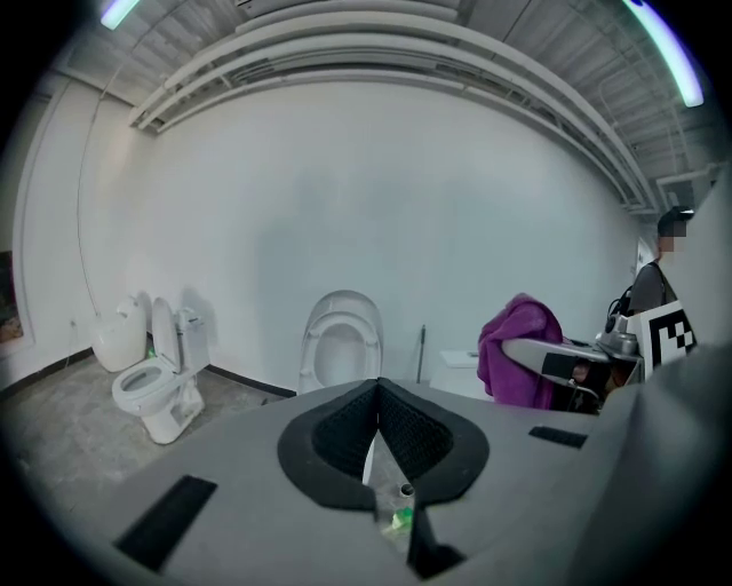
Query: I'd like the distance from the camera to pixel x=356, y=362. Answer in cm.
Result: About 82 cm
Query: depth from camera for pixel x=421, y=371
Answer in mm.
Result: About 1163 mm
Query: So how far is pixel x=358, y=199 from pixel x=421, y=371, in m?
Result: About 1.24 m
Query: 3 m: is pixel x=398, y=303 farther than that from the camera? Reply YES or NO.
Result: NO
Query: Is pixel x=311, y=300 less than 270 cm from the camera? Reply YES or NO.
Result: YES
